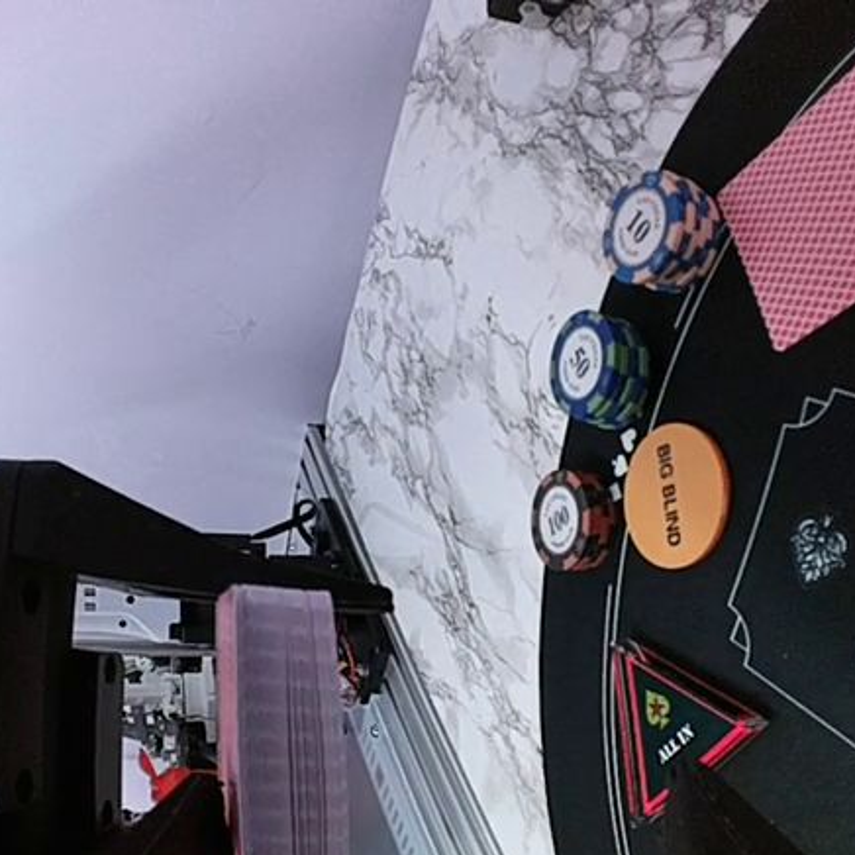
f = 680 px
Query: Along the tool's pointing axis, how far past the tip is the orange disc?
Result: 12.7 centimeters
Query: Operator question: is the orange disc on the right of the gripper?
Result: yes
